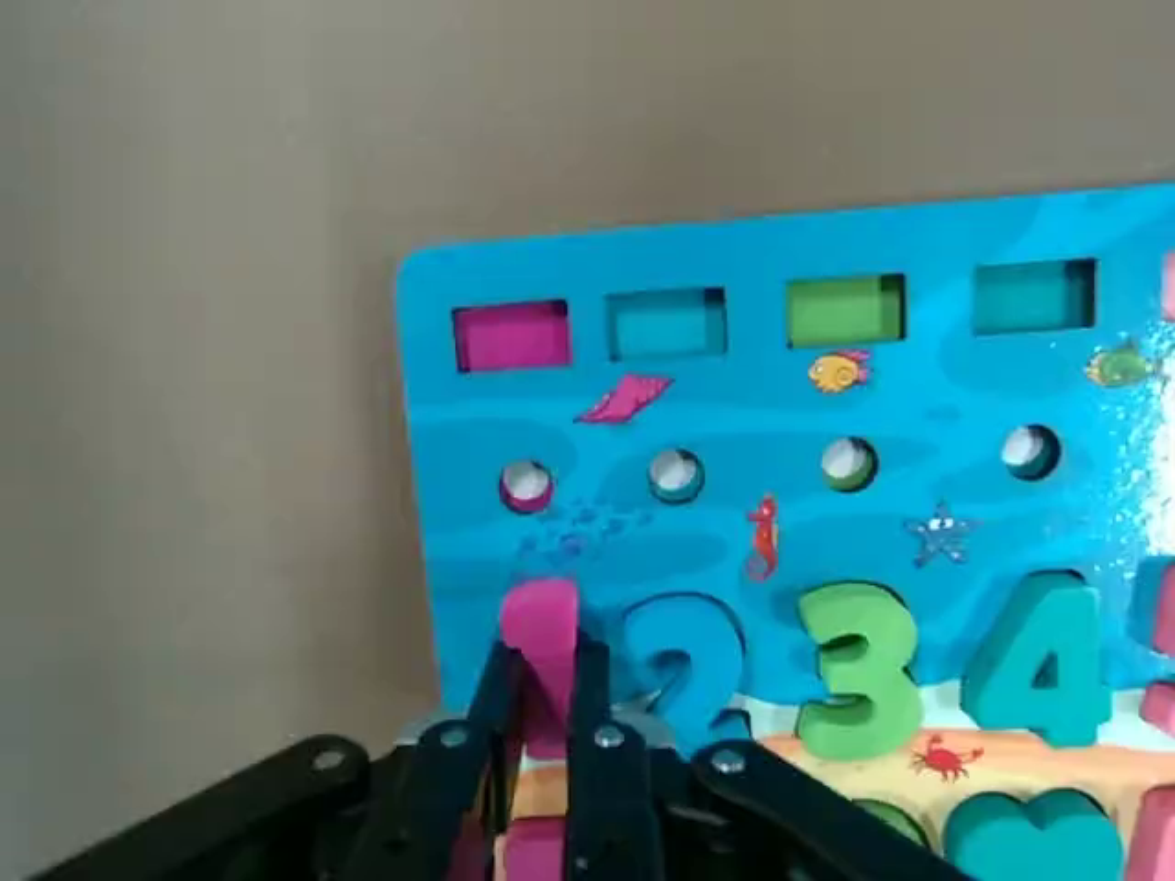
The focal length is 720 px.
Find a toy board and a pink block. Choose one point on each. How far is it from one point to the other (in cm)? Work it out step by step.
Toy board: pixel (841, 459), depth ≈ 16.7 cm
Pink block: pixel (540, 610), depth ≈ 16.1 cm
Offset in the image plane ≈ 7.8 cm
Depth offset = 16.7 − 16.1 = 0.6 cm
Total distance = √(offset in the image plane² + depth offset²) = √(7.8² + 0.6²) = 7.8 cm
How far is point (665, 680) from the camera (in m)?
0.173
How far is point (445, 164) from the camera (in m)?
0.161
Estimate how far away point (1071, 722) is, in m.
0.163
